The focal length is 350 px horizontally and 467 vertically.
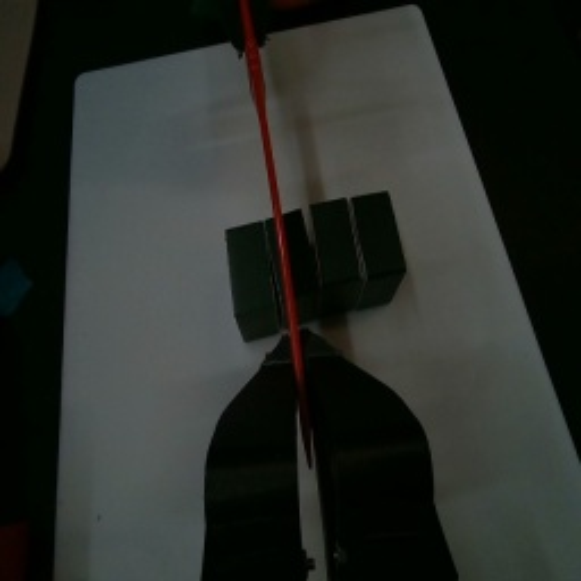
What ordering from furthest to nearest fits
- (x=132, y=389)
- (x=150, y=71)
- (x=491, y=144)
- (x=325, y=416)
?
(x=150, y=71) → (x=491, y=144) → (x=132, y=389) → (x=325, y=416)

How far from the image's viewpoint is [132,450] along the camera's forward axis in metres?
0.18

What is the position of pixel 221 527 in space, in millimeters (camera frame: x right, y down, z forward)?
(-14, 36, 71)

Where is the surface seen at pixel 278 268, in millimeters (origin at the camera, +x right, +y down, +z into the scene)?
(-6, -8, 161)

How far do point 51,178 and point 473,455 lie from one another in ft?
0.94

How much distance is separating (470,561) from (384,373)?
0.07 m

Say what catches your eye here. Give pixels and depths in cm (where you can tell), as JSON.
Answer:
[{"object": "white cutting board", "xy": [137, 273], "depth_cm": 20.9}, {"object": "red knife", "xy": [280, 230]}, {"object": "sushi roll", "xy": [352, 255], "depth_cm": 16.0}]

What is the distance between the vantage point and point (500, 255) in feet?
0.65

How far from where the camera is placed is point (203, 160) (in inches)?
9.13

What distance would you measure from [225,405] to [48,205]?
0.529 ft

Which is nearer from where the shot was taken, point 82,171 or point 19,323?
point 19,323

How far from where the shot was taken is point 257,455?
0.248 feet

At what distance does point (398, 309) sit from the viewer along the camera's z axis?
19.1 cm

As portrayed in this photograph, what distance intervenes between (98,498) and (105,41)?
0.833 ft

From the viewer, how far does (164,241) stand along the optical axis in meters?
0.21

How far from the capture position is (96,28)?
0.923 ft

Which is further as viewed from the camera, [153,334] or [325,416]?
[153,334]

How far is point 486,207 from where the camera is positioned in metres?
0.21
